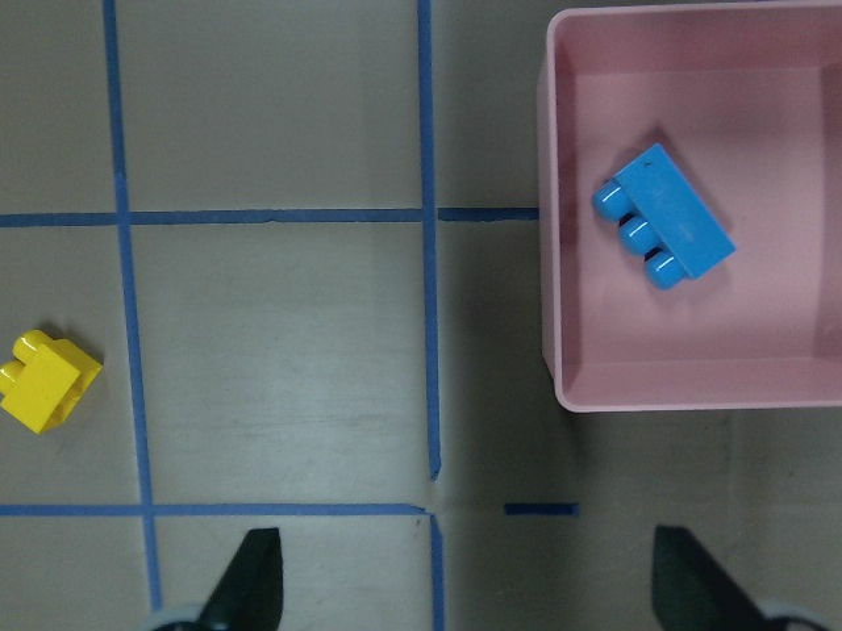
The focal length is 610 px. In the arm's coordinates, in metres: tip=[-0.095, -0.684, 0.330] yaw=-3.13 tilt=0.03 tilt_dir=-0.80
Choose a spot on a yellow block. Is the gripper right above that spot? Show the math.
Yellow block: pixel (45, 381)
Going straight down, the gripper lands at: (452, 352)
Offset right in the picture ≈ -0.320 m
Offset up in the picture ≈ -0.015 m
Picture right, in the arm's axes = (cos(yaw), sin(yaw)) = (cos(-3.13), sin(-3.13)) = (-1.000, -0.012)
Picture up, in the arm's axes = (-sin(yaw), cos(yaw)) = (0.012, -1.000)
Move = offset right * picture right + offset up * picture up = -0.320 * (-1.000, -0.012) + (-0.015) * (0.012, -1.000) = (0.320, 0.019) m
Target = tip + move = (-0.095, -0.684) + (0.320, 0.019) = (0.225, -0.665) m
Distance to move = sqrt(0.320^2 + 0.019^2) = 0.321 m
Lined up (within 0.02 m)? 0.321 >= 0.02, so no
